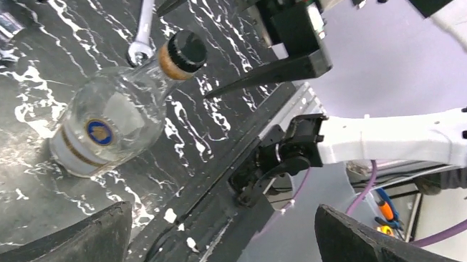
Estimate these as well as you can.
**Which way, left or right in the camera view, would the ribbed black cap at [187, 51] need to slide to close the horizontal gap with the bottle at [111, 123]?
1. left 2. right**
1.

**If a laser pointer's dot moved from the ribbed black cap at [187, 51] to the bottle at [111, 123] on a screen displaying this picture, would it travel right or left?
1. left 2. right**
1.

